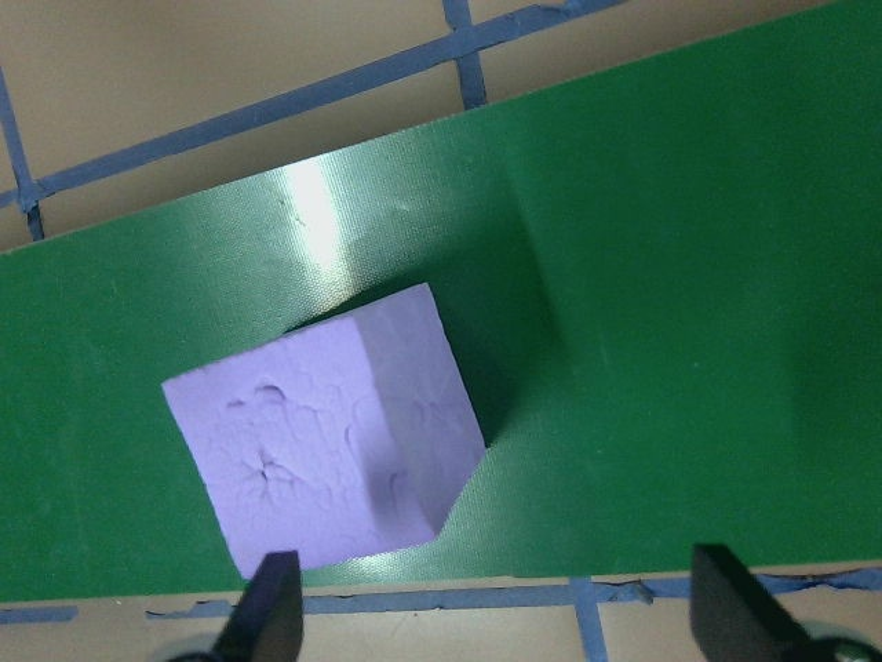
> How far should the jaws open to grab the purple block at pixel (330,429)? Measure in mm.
roughly 83 mm
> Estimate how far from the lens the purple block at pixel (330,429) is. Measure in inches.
About 6.3 in.
